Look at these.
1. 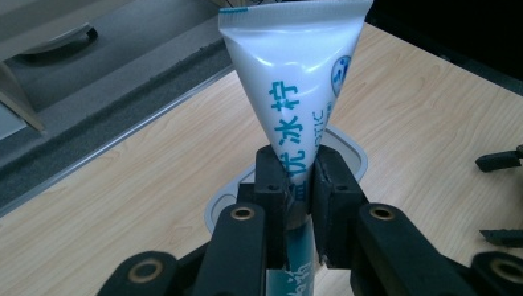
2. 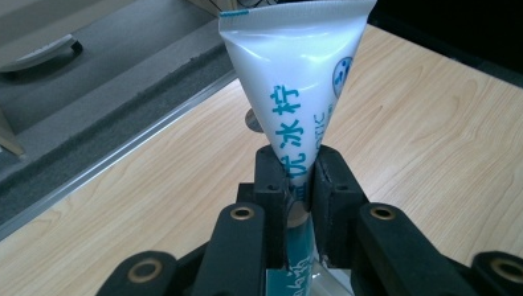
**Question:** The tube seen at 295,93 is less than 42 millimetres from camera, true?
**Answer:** No.

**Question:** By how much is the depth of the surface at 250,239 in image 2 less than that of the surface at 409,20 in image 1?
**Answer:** 1248 millimetres.

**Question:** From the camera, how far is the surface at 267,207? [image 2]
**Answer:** ~78 millimetres.

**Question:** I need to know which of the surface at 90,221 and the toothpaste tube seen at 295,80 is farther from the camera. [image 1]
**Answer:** The surface at 90,221.

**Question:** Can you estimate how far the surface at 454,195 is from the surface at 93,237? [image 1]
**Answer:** ~450 millimetres.

